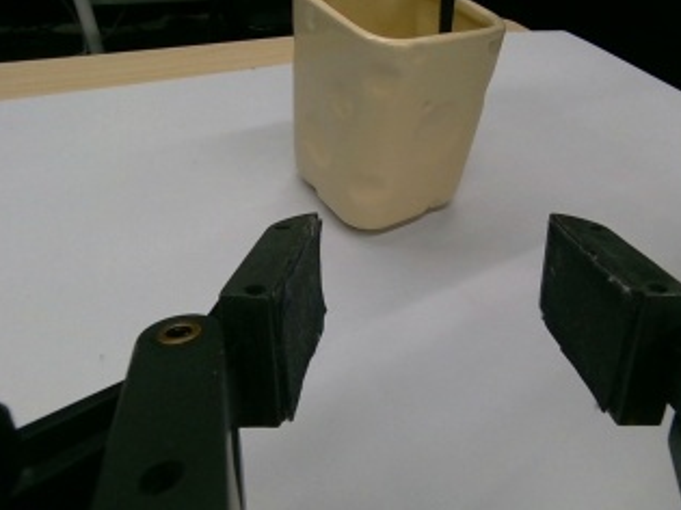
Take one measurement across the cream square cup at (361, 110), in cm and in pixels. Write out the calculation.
Real size ≈ 9.7 cm
Edge pixels: (295, 110), (481, 110)
Apparent size = 481 − 295 = 186 px
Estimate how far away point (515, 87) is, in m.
0.433
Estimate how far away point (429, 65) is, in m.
0.200
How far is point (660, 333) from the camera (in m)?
0.078
